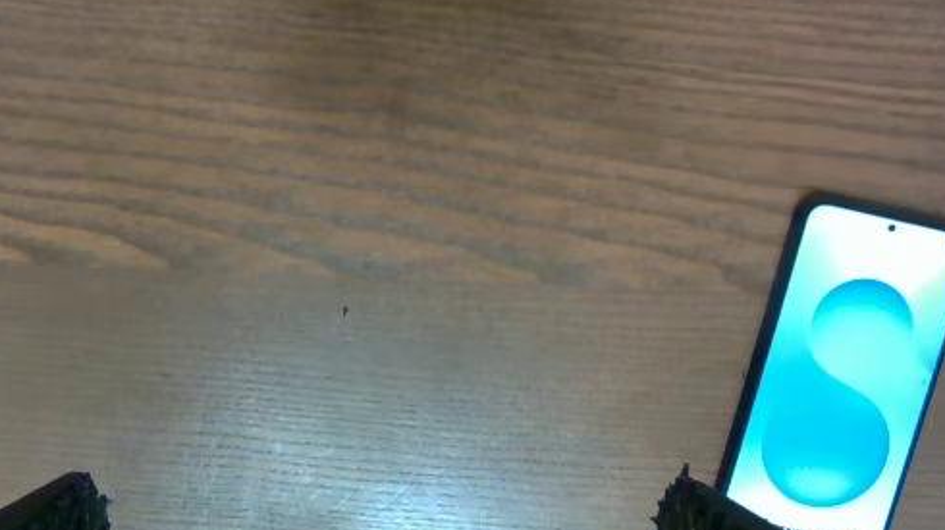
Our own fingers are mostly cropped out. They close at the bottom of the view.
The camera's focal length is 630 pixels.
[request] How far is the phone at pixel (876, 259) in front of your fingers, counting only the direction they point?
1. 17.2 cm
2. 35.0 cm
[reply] 1. 17.2 cm
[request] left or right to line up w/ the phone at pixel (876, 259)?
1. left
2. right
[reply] 2. right
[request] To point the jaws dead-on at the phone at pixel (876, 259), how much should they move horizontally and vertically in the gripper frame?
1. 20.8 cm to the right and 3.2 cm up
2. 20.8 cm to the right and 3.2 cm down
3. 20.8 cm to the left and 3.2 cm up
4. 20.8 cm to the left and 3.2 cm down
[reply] 2. 20.8 cm to the right and 3.2 cm down
